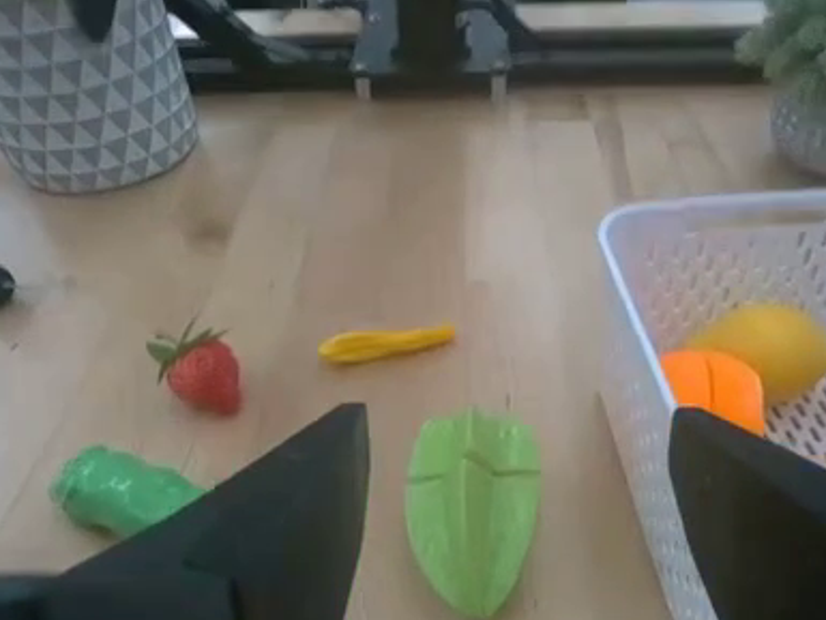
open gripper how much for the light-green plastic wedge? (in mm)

47 mm

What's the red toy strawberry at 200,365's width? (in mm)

31 mm

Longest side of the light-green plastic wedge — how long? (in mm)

69 mm

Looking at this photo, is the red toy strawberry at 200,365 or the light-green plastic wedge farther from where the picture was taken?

the red toy strawberry

